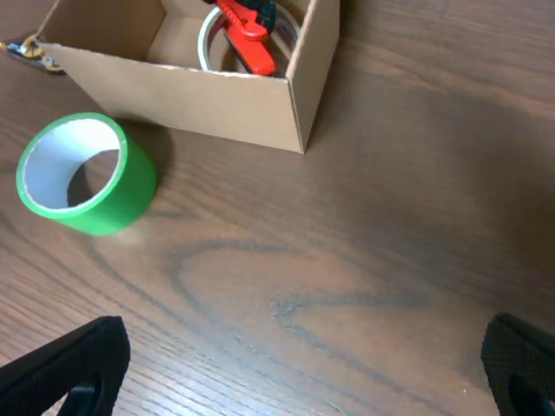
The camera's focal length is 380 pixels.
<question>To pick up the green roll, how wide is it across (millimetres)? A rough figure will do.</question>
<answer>I'd say 99 mm.</answer>
